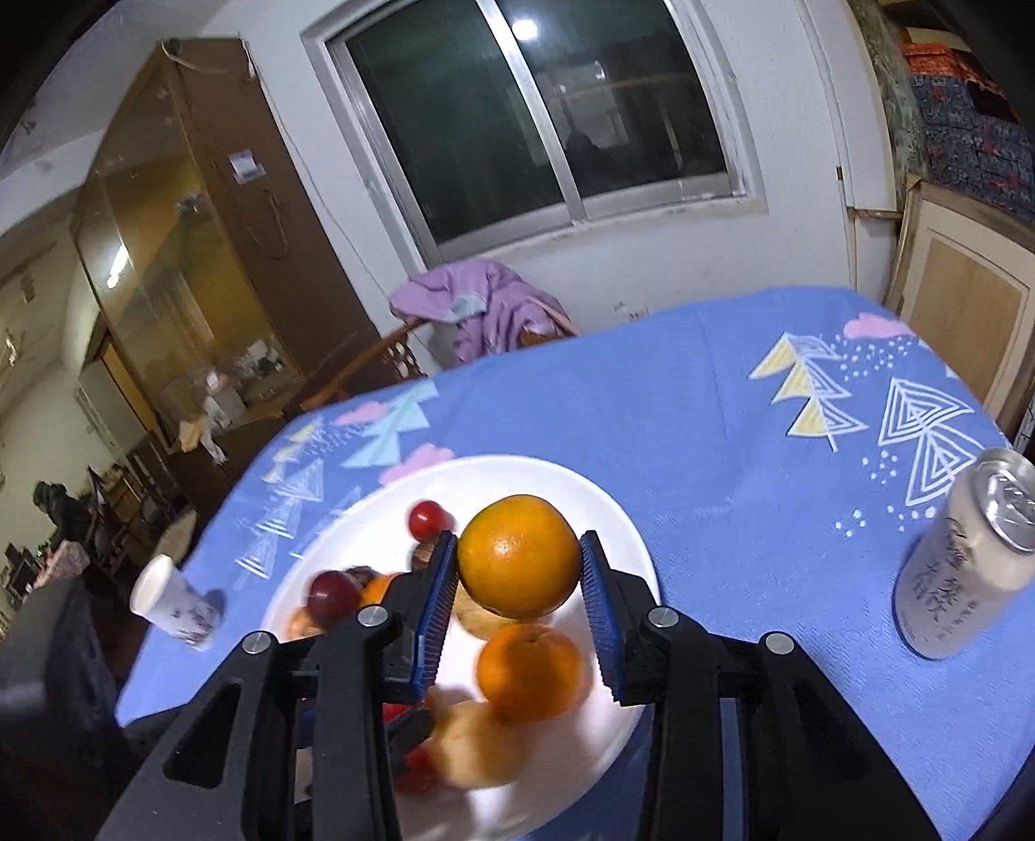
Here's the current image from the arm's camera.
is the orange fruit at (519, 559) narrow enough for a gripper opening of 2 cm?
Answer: no
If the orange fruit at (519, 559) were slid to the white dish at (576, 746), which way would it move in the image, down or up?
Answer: down
